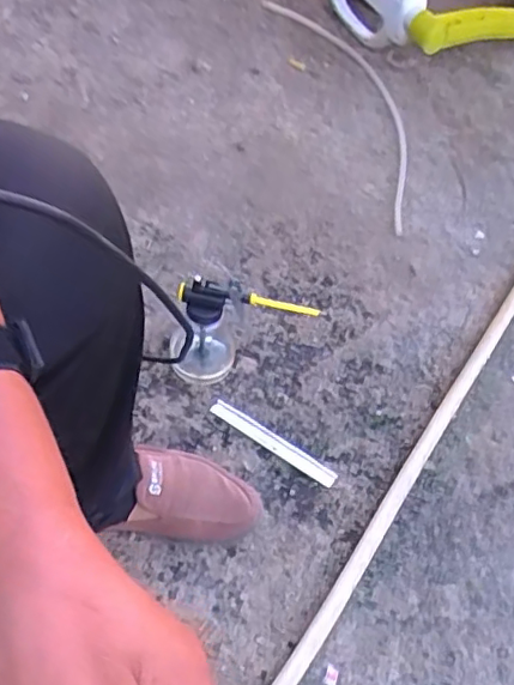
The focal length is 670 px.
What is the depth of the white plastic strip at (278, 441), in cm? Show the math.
Endpoints: (212, 403), (335, 482)
Actual size ≈ 18.3 cm
Size in pixels = √((335 - 212)² + (482 - 403)²) = 146 px
Distance = focal length × actual size / size in pixels = 670 × 18.3 / 146 = 84.0 cm
